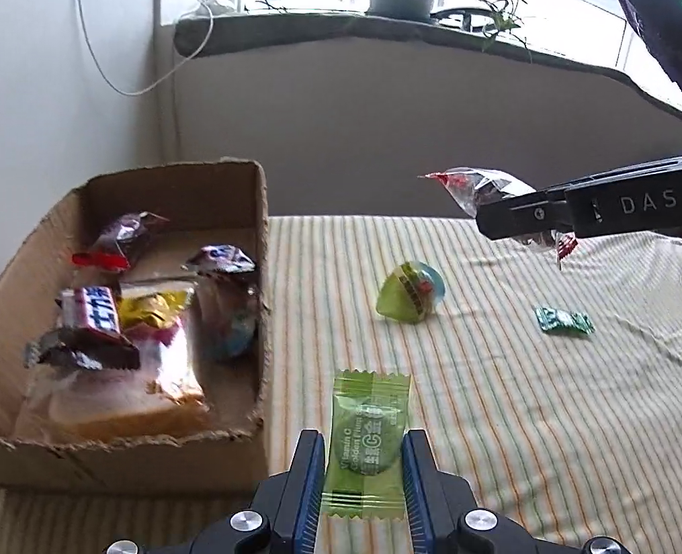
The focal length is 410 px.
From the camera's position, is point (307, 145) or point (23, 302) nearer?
point (23, 302)

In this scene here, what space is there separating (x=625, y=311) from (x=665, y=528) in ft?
0.692

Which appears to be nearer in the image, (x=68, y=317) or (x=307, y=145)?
(x=68, y=317)

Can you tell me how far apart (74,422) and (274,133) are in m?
0.675

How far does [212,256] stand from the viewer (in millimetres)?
237

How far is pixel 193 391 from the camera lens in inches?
6.57

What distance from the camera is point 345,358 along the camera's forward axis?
0.245 metres

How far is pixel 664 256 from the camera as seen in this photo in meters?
0.404

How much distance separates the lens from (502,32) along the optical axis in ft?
1.995

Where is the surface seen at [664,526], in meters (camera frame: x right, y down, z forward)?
(0.183, 0.133, 0.146)

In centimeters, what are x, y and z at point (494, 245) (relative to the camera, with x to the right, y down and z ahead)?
(14.3, -3.2, 36.9)

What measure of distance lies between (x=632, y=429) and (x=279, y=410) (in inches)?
8.75

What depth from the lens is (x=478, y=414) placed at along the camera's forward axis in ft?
0.711

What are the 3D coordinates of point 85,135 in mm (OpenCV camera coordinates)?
(-318, -188, 426)

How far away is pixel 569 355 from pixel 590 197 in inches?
7.08

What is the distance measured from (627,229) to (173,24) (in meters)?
0.760

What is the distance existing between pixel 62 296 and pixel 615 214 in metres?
0.249

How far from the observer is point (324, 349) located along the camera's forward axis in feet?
0.821

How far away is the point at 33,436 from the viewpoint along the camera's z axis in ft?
0.566

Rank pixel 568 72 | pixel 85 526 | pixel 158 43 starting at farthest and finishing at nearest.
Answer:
pixel 568 72 → pixel 158 43 → pixel 85 526

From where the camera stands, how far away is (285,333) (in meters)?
0.261

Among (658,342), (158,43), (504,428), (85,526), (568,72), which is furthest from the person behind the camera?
(568,72)
